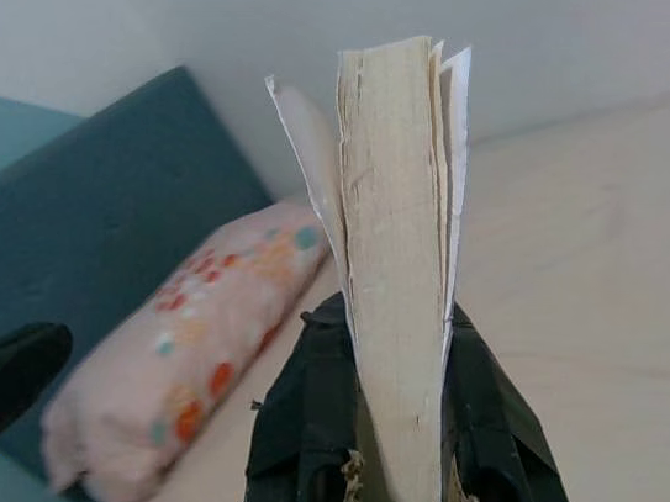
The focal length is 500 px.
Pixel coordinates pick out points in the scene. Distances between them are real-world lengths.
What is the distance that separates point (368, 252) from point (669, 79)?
0.988m

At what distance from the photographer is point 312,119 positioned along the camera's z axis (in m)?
0.113

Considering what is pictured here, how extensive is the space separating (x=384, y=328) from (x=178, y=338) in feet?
2.473

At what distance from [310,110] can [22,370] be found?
151mm

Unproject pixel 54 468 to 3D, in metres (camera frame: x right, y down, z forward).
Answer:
(-0.506, 0.392, 0.902)

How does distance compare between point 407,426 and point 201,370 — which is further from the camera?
point 201,370

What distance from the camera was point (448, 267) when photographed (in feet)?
0.294

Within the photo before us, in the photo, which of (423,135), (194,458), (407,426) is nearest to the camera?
(407,426)

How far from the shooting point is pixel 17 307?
0.912m

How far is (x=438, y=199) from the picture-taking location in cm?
9.6

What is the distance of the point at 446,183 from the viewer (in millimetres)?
98

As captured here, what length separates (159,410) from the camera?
2.397 feet

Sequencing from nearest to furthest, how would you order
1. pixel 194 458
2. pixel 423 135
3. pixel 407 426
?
1. pixel 407 426
2. pixel 423 135
3. pixel 194 458

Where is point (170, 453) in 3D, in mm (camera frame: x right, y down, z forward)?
(-240, 296, 732)

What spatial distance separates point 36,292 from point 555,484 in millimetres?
1056

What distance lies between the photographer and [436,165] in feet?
0.328

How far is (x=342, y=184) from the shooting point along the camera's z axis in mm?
104

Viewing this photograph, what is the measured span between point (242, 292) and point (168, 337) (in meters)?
0.135

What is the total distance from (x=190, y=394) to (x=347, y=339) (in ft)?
2.392

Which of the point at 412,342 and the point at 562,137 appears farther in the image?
the point at 562,137

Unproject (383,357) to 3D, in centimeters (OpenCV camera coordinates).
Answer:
(0.8, 1.7, 8.2)

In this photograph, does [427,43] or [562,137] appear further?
[562,137]

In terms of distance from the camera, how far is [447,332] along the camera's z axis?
0.082 metres
